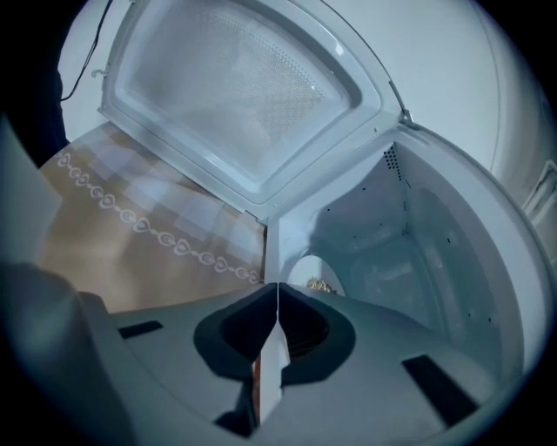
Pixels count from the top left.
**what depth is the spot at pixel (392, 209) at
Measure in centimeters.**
Roughly 20.8 cm from the viewpoint.

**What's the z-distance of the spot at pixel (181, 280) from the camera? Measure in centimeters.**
The depth is 11.1 cm.

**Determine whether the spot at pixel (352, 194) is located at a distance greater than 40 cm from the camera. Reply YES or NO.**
NO

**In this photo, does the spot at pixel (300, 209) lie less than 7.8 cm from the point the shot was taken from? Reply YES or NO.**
NO

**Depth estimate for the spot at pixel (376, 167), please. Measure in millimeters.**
Maybe 132 mm.

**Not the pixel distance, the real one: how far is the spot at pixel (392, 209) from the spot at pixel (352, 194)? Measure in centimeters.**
It comes to 10.0 cm.

